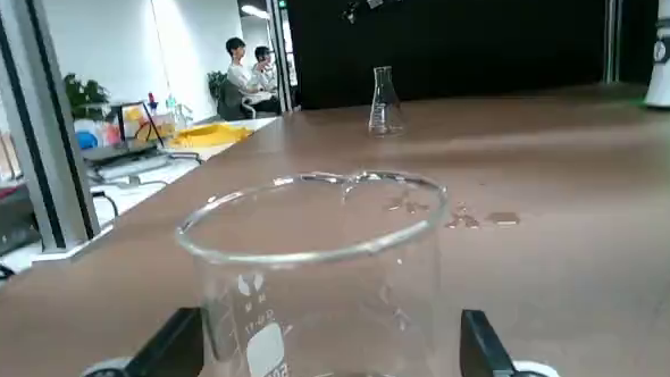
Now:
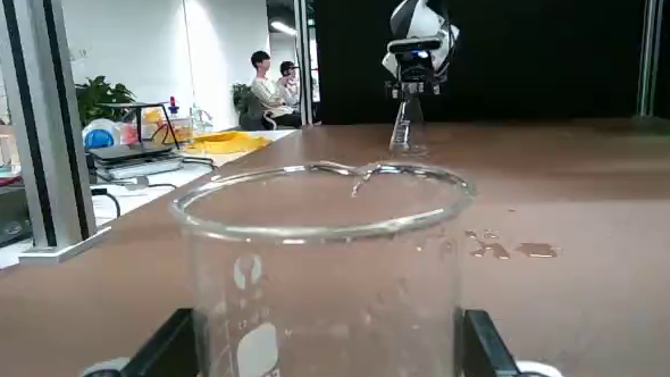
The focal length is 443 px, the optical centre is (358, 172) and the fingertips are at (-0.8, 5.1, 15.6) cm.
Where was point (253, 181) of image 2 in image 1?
[245, 196]
